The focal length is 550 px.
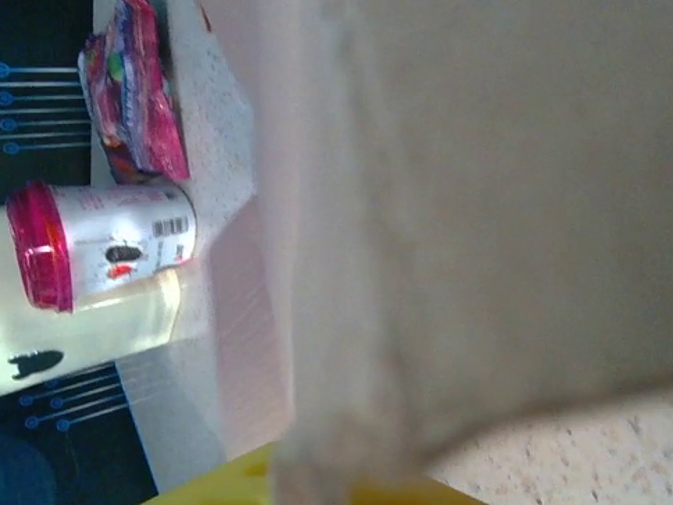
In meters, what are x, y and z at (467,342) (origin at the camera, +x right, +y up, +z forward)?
(0.043, -0.030, 0.180)

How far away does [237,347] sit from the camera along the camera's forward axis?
0.368 m

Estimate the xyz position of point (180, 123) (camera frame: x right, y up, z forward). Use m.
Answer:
(-0.110, 0.091, 0.378)

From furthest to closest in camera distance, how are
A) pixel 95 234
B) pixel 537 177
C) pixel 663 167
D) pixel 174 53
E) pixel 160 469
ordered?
pixel 160 469
pixel 174 53
pixel 95 234
pixel 537 177
pixel 663 167

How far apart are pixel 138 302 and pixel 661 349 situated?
0.384 m

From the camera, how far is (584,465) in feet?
0.521

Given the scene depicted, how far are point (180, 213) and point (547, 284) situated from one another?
0.280 m

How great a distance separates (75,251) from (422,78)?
0.804 ft

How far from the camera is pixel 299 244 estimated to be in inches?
10.05

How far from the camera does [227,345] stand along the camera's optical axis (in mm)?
383

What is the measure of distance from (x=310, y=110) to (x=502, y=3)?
10.1 cm

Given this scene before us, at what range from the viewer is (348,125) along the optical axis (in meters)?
0.218

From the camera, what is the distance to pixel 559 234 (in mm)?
153

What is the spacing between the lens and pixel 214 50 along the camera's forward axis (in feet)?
1.019

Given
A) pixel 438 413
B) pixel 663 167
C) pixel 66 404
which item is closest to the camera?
pixel 663 167

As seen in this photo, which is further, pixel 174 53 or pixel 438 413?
pixel 174 53

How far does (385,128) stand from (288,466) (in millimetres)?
149

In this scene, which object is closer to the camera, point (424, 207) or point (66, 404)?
point (424, 207)

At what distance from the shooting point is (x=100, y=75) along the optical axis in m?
0.387

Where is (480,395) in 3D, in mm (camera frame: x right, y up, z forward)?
(47, -47, 181)

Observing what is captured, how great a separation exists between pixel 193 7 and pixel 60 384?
27.37 inches

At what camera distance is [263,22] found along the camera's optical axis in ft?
0.858

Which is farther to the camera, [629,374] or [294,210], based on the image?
[294,210]
